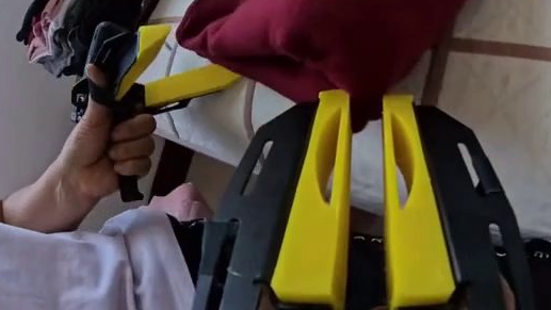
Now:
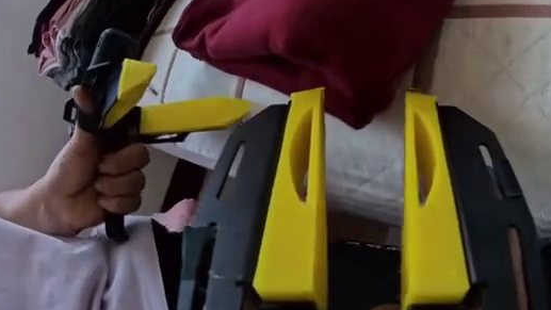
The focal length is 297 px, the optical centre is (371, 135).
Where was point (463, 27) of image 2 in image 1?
[467, 61]
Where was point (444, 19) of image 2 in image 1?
[451, 52]
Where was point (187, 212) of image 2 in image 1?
[187, 198]
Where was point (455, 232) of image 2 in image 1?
moved
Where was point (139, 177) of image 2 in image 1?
moved
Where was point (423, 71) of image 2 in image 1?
[430, 101]
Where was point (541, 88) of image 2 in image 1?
[530, 127]
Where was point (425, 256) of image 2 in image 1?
moved
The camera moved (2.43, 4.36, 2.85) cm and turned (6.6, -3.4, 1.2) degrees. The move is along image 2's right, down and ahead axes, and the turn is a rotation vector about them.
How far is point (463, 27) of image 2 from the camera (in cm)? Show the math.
Match in image 1: (467, 61)
Lens distortion: too large to triangulate
Estimated depth: about 20.1 cm
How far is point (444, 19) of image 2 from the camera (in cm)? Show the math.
Match in image 1: (451, 52)
Lens distortion: too large to triangulate
Estimated depth: about 20.9 cm
